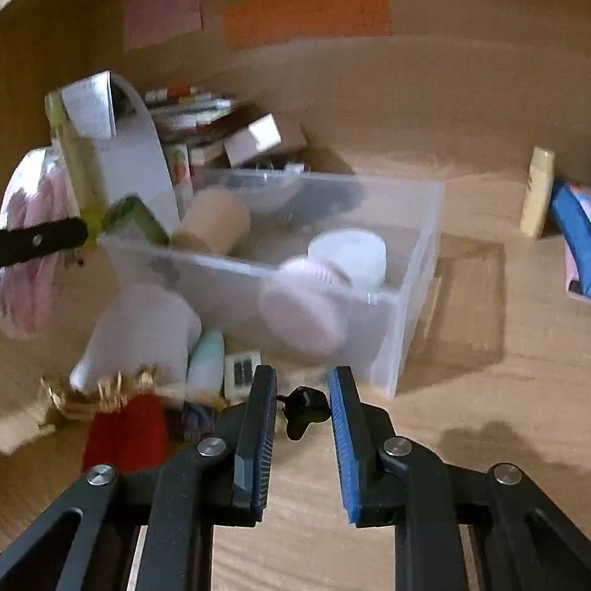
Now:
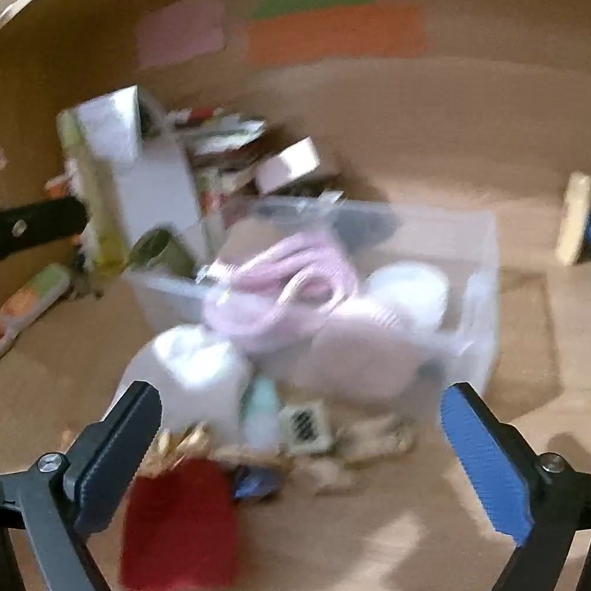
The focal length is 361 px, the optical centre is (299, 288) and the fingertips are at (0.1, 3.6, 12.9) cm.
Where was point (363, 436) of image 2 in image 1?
[295, 384]
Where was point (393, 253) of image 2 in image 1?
[347, 220]
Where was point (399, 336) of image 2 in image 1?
[333, 296]
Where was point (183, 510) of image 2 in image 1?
[127, 438]
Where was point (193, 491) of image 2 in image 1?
[137, 422]
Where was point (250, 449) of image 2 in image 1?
[191, 390]
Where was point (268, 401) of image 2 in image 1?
[215, 350]
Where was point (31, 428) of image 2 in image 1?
[14, 382]
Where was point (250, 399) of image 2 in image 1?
[199, 348]
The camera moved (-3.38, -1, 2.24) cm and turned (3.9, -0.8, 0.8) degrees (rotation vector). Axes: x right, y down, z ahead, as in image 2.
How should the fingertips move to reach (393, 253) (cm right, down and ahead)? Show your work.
Match in image 1: (347, 220)
Lens distortion: small
Without the rotation = (347, 220) rotated by (-3.9, 0.8, -0.8) degrees = (351, 244)
Disparity in x = 351 - 393 = -42 px
Pixels from centre = 351 - 299 = 52 px
Depth = (focal length × move right - pixels from centre × move ahead) / disparity = (361 × (-3.38) - 52 × 2.24) / (-42) = (-1220.18 - 116.48) / (-42) = -1336.66 / (-42) = 31.8 cm
Right of the camera ≈ 8.6 cm
Down from the camera ≈ -3.2 cm
From the fingertips = (right, down, depth) - fingertips = (8.6, -3.2, 31.8) - (0.1, 3.6, 12.9) = (8.5, -6.8, 18.9) cm
Between the fingers? no
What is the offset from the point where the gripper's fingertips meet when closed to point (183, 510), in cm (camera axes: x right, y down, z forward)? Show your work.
Match in image 1: (127, 438)
Lens distortion: too large to triangulate
Depth ≈ 13.6 cm
Right of the camera ≈ -5.3 cm
Down from the camera ≈ 10.1 cm
From the fingertips = (right, down, depth) - fingertips = (-5.3, 10.1, 13.6) - (0.1, 3.6, 12.9) = (-5.4, 6.5, 0.7) cm
Between the fingers? no
